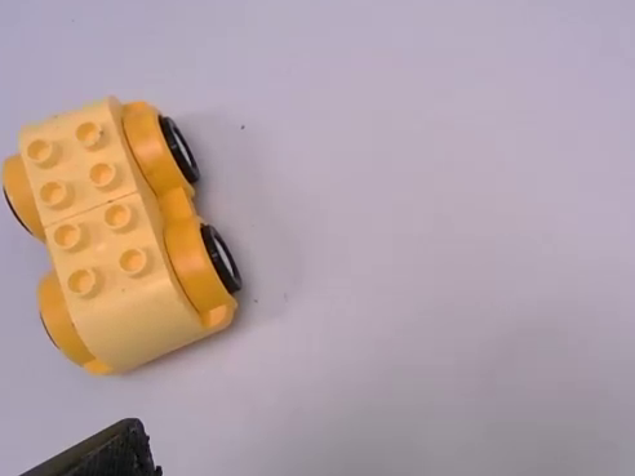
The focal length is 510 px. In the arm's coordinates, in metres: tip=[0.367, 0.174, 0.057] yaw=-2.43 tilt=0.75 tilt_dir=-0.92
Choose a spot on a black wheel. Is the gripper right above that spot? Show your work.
Black wheel: at (225, 263)
Where the gripper would land: (383, 430)
Error right in the picture ≈ -0.055 m
Error up in the picture ≈ 0.055 m
Picture right, in the arm's axes = (cos(yaw), sin(yaw)) = (cos(-2.43), sin(-2.43)) = (-0.757, -0.653)
Picture up, in the arm's axes = (-sin(yaw), cos(yaw)) = (0.653, -0.757)
Move = error right · picture right + error up · picture up = -0.055 · (-0.757, -0.653) + 0.055 · (0.653, -0.757) = (0.078, -0.006) m
Goal = tip + move = (0.367, 0.174) + (0.078, -0.006) = (0.445, 0.168) m
Length of the move = √(0.078² + (-0.006)²) = 0.078 m
Lined up (within 0.02 m)? 0.078 ≥ 0.02, so no
